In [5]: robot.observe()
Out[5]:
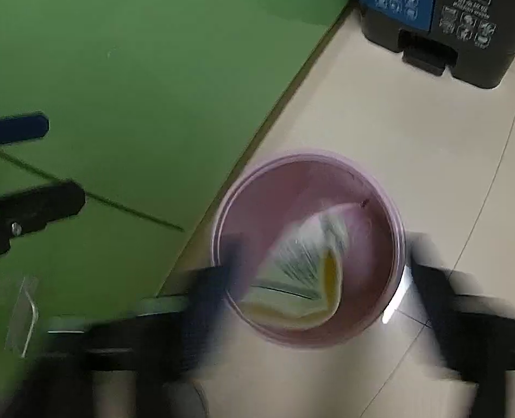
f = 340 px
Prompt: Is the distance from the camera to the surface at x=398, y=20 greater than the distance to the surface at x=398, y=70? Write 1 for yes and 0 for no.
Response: 0

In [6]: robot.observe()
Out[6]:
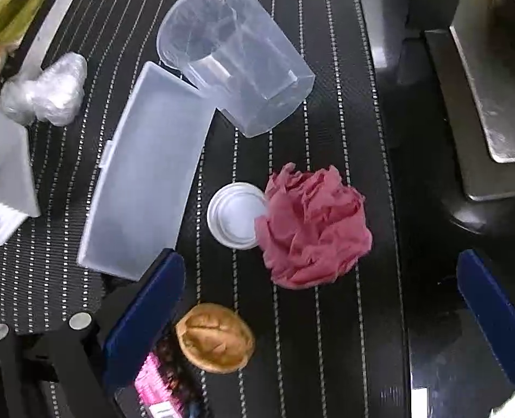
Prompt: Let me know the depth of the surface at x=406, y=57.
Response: around 171 mm

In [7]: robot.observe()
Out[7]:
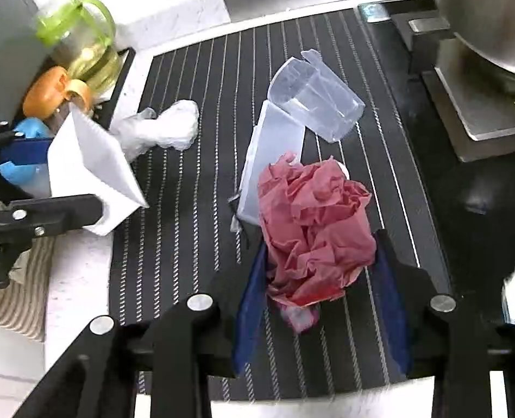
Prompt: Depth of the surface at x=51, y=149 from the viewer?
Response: around 195 mm

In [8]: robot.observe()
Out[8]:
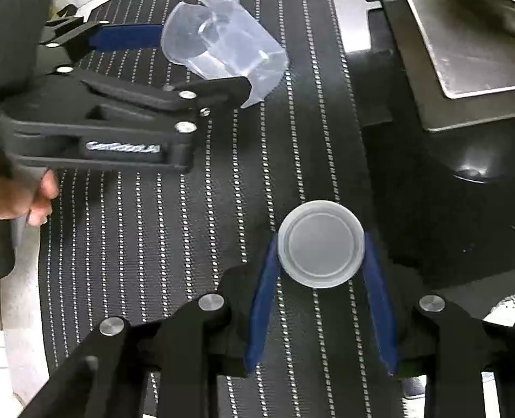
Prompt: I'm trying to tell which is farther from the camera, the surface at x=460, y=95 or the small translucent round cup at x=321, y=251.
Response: the surface at x=460, y=95

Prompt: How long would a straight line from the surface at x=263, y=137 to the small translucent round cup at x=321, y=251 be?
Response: around 113 mm

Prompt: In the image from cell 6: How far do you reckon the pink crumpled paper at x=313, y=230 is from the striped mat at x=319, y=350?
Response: around 62 mm

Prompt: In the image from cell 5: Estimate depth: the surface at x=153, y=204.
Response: around 508 mm

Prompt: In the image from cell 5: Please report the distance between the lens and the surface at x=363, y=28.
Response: around 657 mm

